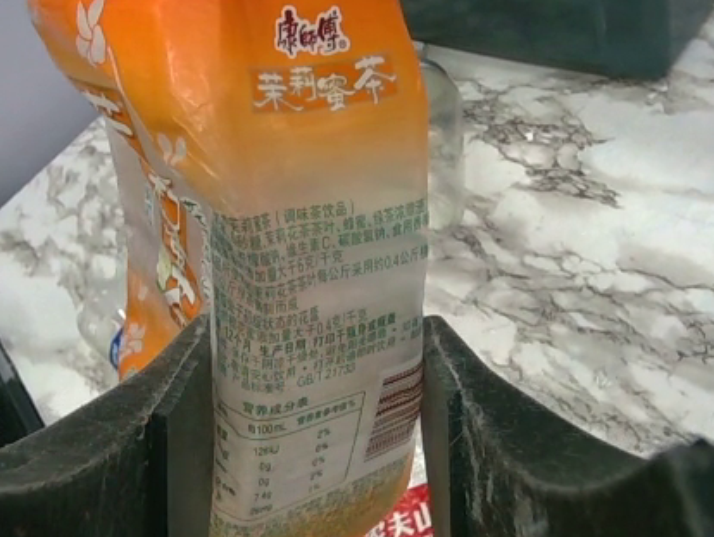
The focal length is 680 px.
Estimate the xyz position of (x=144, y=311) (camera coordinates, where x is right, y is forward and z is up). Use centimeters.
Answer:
(-6.1, 19.3, -1.2)

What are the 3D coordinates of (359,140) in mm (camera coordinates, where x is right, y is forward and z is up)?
(0, 113, 21)

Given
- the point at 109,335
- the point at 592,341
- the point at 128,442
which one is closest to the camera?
the point at 128,442

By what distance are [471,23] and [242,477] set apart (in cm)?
47.8

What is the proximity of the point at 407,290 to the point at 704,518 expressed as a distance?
96 mm

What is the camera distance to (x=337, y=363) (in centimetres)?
12.6

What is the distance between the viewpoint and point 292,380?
12.4 centimetres

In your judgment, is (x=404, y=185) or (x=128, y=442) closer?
(x=128, y=442)

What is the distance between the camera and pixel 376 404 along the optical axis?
133 millimetres

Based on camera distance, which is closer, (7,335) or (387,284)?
(387,284)

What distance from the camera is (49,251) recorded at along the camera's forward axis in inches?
25.52

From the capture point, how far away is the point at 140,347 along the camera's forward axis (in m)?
0.19

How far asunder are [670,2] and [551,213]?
5.82 inches

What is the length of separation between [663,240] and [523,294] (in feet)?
0.29

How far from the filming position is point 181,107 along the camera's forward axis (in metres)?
0.11

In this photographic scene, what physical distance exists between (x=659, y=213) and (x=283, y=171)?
1.184ft

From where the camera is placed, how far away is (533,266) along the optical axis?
42.8cm

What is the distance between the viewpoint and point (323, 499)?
0.14 metres

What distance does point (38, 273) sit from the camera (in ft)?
2.08

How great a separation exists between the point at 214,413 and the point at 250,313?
0.03m

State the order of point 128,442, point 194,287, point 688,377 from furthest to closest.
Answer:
point 688,377, point 194,287, point 128,442

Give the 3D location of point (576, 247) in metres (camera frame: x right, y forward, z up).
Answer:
(0.137, 0.422, 0.013)

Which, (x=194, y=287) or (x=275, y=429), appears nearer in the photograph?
(x=275, y=429)
